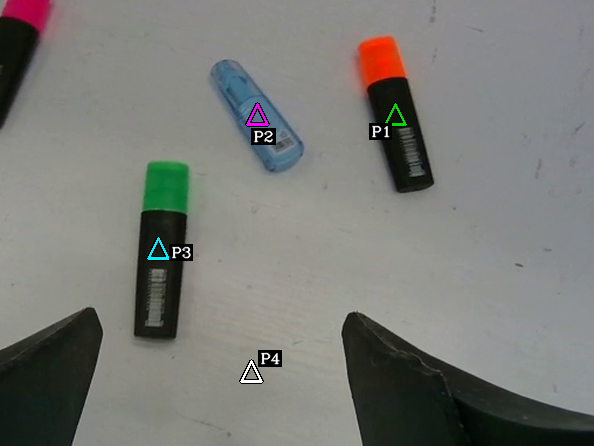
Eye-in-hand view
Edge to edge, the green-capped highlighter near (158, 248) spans 1.0 inches.
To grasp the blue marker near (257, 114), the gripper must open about 1.0 inches.
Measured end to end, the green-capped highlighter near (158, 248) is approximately 4.1 inches.
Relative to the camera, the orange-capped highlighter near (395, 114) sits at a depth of 11.2 inches.
